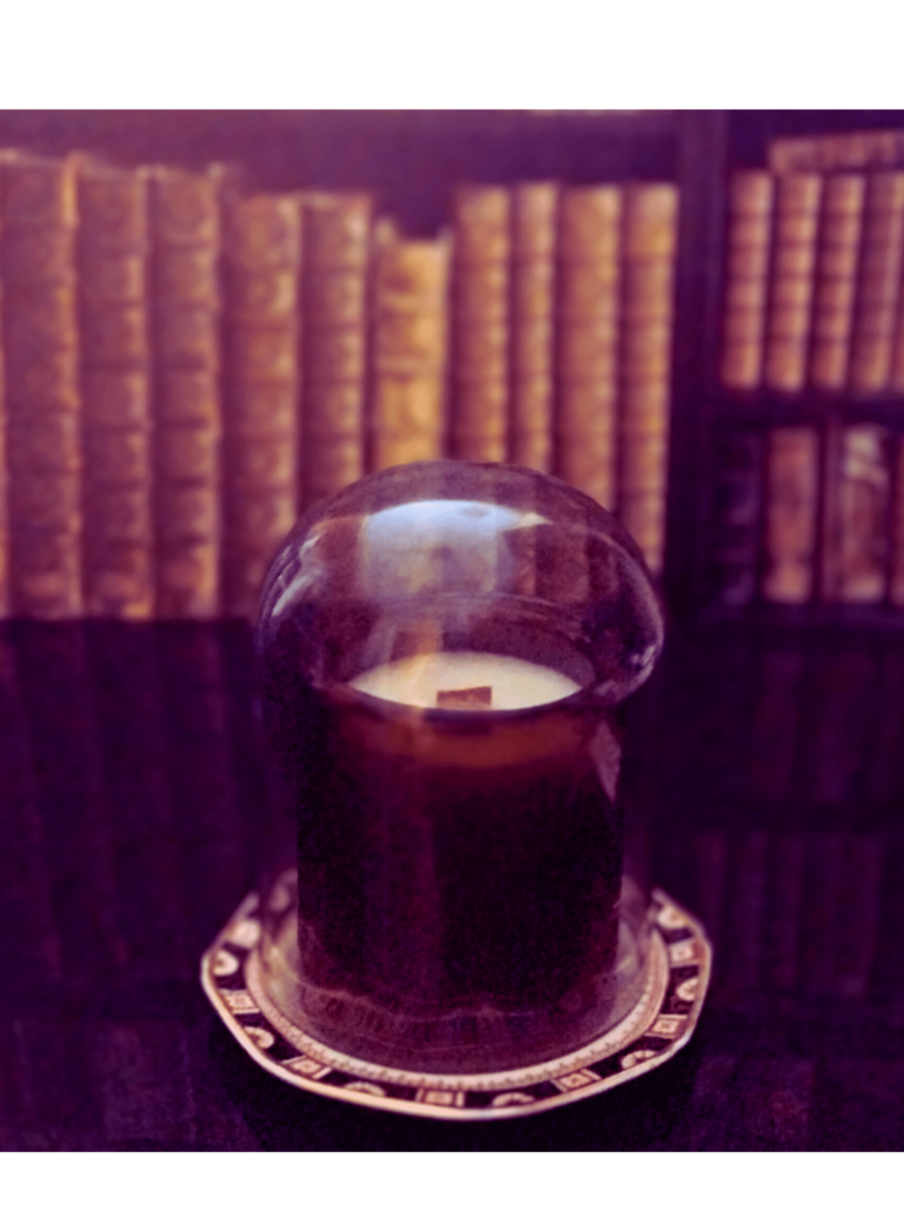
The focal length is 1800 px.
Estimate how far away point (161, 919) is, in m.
0.539
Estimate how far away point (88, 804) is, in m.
0.627
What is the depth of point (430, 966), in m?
0.452
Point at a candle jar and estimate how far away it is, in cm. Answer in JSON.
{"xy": [454, 765], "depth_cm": 43.8}
